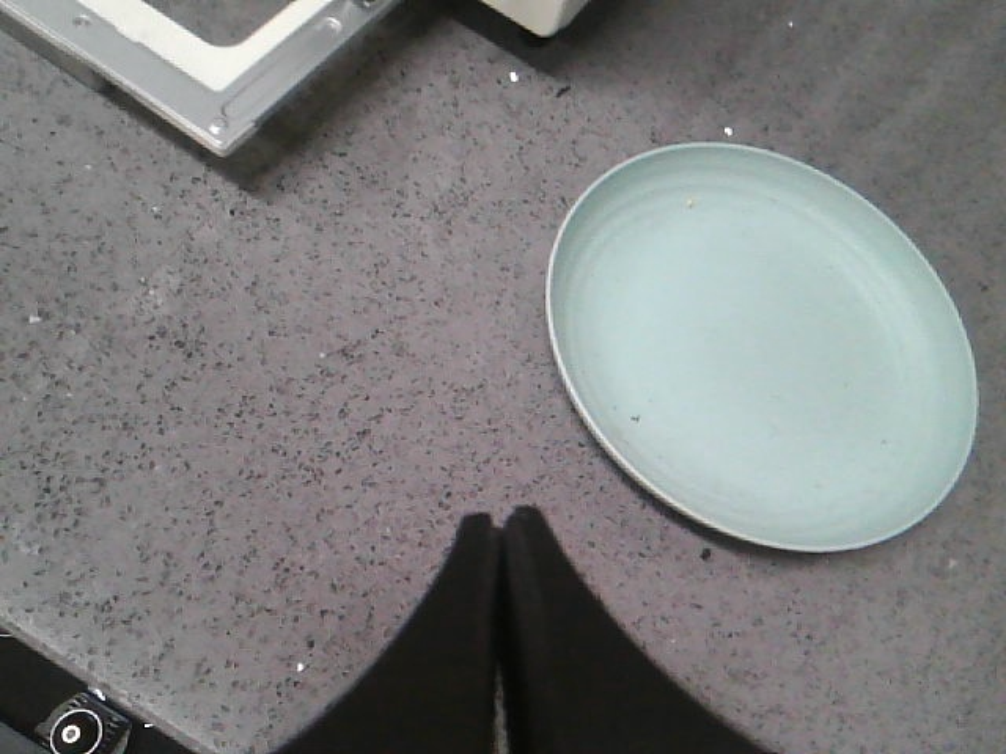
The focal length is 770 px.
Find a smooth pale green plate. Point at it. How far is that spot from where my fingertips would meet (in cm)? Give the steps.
Where the fingertips would meet: pixel (513, 569), depth ~ 11.7 cm
Smooth pale green plate: pixel (763, 352), depth ~ 36.4 cm
Forward = object depth - fingertip depth = 36.4 - 11.7 = 24.7 cm
Right of the fingertips ~ 11.9 cm
Down from the fingertips ~ -3.6 cm
Distance = sqrt(forward**2 + right**2 + down**2) = sqrt(24.7**2 + 11.9**2 + (-3.6)**2) = 27.7 cm
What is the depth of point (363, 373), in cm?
31.9
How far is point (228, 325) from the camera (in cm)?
31.4
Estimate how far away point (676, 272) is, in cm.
37.4
